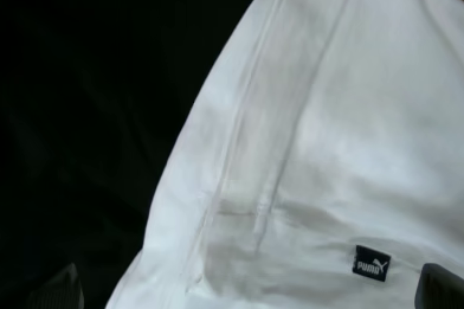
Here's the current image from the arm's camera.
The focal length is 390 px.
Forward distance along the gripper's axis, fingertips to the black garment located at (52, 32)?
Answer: 3.5in
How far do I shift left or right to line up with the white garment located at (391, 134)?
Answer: right: 2.6in
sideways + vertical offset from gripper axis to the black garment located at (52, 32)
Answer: left: 3.2in, up: 1.8in
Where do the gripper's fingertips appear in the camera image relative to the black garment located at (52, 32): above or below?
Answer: below
